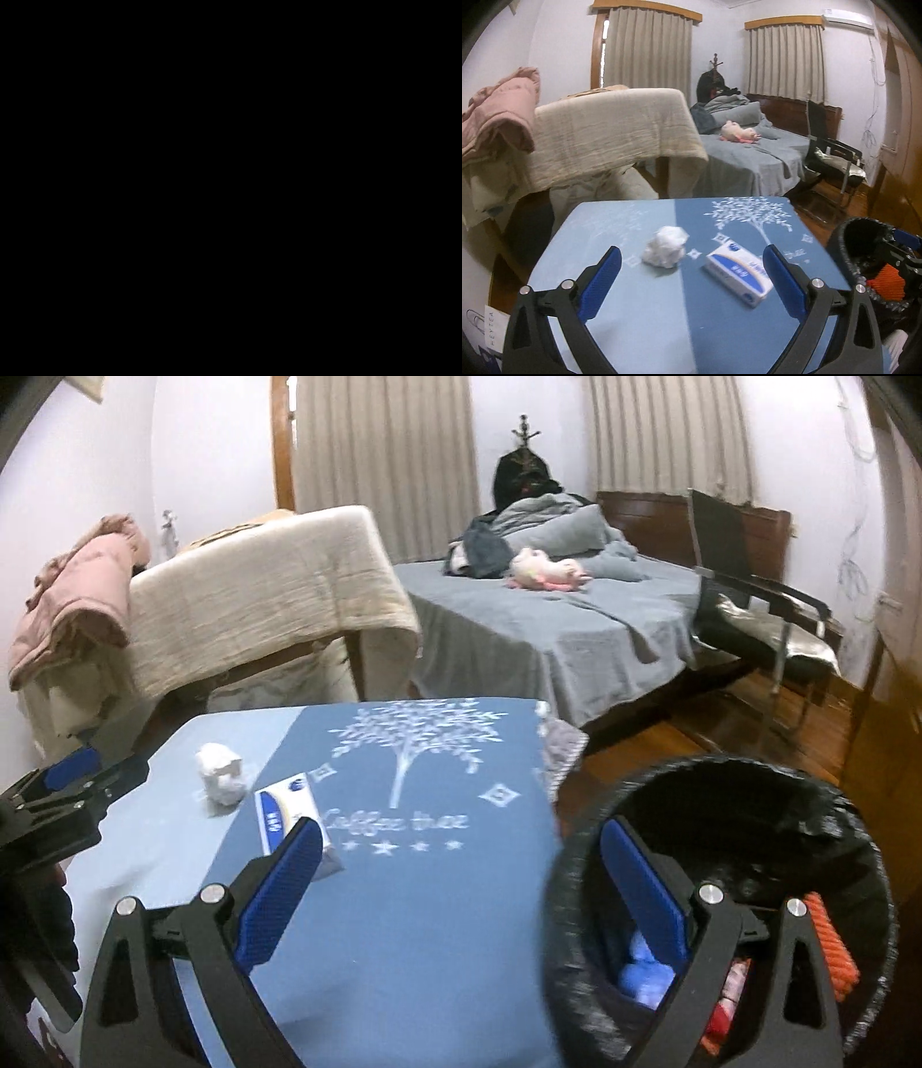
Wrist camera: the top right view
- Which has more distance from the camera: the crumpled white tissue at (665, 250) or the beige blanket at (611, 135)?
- the beige blanket
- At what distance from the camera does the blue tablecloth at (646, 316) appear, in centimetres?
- 18.5 centimetres
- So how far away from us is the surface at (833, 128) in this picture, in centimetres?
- 171.4 centimetres
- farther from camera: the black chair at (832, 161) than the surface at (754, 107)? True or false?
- false
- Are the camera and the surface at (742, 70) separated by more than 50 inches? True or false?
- true
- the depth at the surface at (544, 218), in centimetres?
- 109.5 centimetres
